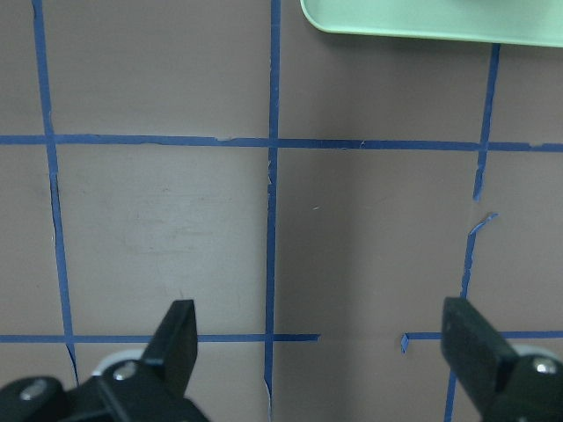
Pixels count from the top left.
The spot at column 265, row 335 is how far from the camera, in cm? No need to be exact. about 50 centimetres
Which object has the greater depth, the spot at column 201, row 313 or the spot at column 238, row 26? the spot at column 201, row 313
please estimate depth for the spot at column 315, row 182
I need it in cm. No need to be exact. about 46 centimetres
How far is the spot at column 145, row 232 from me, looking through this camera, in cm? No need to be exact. about 46 centimetres
